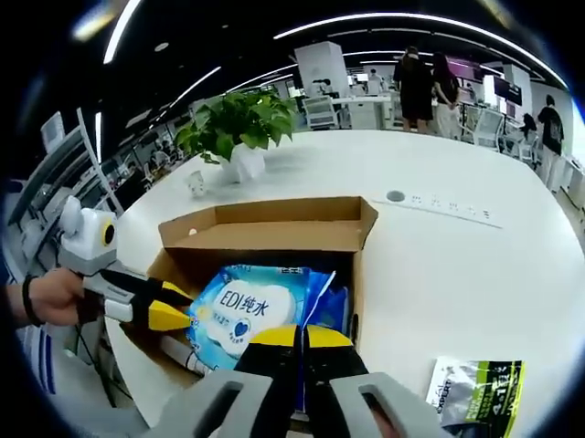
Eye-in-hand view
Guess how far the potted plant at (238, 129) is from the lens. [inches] 17.6 inches
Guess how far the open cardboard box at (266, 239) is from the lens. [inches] 9.3 inches
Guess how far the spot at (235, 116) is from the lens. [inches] 16.8 inches
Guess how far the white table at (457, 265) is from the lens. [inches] 8.4 inches
